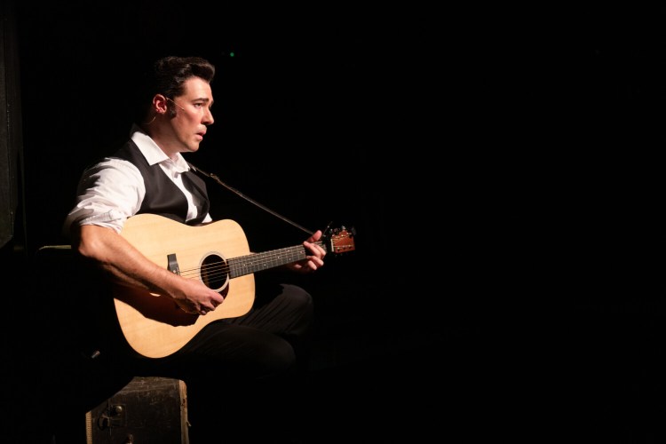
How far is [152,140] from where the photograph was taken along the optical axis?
216 cm

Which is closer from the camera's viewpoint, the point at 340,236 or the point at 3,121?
the point at 3,121

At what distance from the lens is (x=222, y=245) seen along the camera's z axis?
84.9 inches

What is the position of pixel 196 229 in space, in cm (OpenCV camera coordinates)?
(-59, 3, 207)

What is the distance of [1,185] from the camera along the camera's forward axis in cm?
198

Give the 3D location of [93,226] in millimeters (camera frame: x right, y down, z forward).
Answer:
(-835, 17, 1660)

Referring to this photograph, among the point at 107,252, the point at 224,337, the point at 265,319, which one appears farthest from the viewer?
the point at 265,319

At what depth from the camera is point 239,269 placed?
215cm

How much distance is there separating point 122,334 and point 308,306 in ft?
3.74

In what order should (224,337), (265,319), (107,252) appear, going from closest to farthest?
1. (107,252)
2. (224,337)
3. (265,319)

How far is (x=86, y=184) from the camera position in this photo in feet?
6.01

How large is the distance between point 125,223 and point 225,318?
60cm

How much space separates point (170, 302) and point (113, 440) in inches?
24.8

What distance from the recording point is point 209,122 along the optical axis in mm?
2359

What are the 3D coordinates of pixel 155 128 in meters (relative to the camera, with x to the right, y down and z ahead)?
(-0.84, -0.45, 2.27)

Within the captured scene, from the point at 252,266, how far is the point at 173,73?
1.00 meters

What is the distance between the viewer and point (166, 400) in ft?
6.51

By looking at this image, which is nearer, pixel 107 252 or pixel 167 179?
pixel 107 252

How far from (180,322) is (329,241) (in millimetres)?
1019

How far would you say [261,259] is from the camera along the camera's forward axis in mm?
2252

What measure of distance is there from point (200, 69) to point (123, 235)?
989mm

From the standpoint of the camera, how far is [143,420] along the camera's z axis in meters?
1.96
